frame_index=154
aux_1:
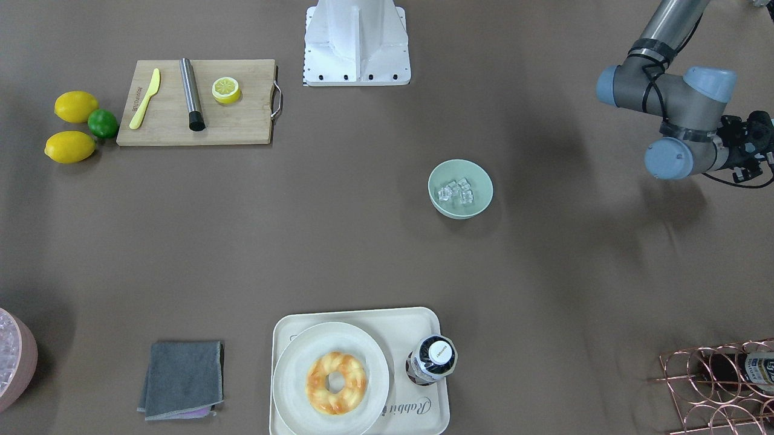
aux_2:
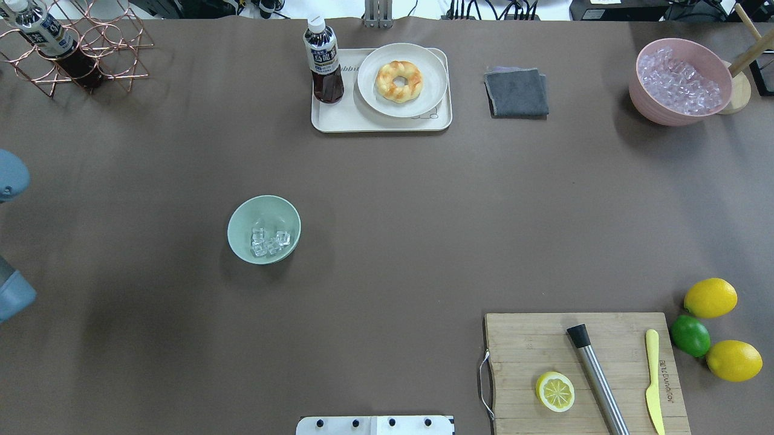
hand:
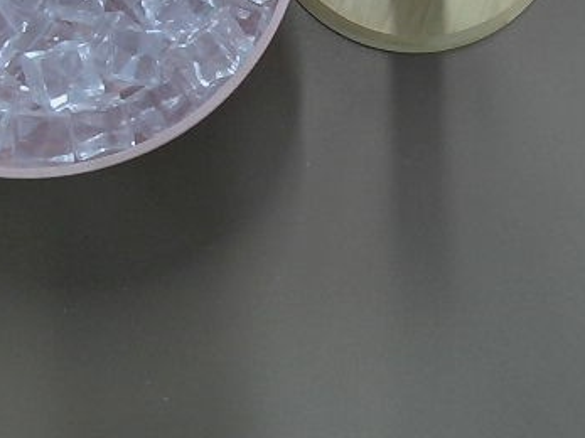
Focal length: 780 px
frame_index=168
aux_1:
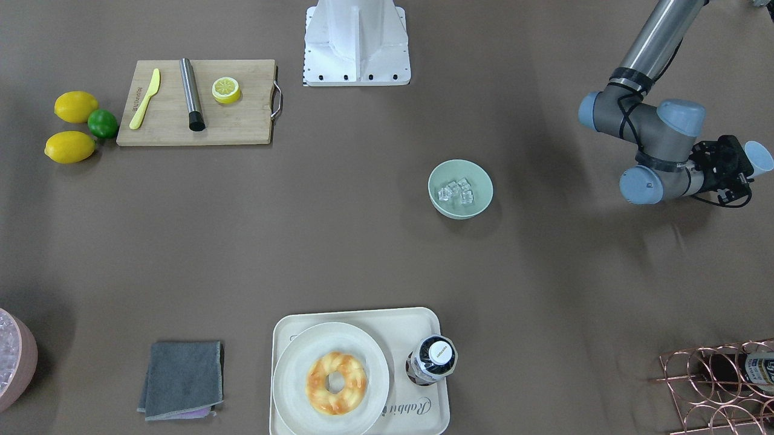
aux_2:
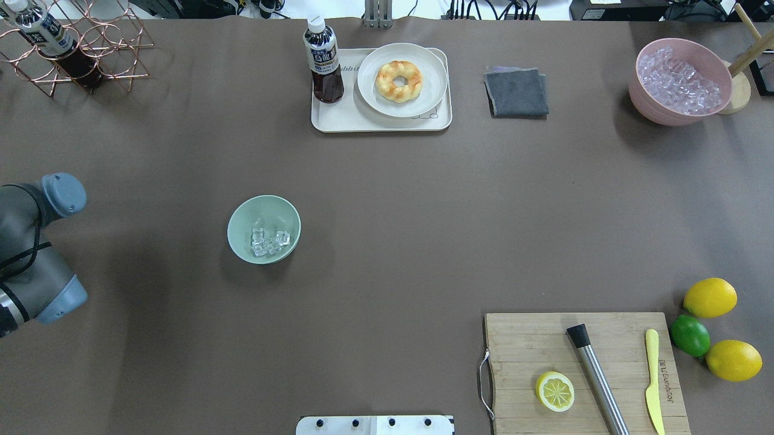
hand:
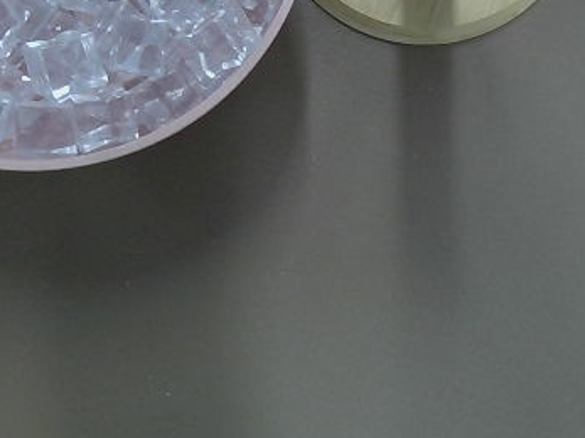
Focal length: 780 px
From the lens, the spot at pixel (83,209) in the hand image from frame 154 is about 37.6 cm away.
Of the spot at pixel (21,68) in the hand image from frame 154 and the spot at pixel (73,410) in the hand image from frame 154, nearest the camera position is the spot at pixel (21,68) in the hand image from frame 154.
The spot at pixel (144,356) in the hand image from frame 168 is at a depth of 36.8 cm.
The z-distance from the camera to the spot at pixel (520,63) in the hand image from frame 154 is 37.9 cm.
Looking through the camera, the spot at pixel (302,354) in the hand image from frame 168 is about 36.8 cm away.
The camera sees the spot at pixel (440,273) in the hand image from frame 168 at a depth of 36.9 cm.
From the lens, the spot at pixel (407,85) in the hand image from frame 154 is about 37.8 cm away.
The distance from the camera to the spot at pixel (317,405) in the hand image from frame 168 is 36.7 cm.
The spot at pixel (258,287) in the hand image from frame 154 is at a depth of 37.5 cm.
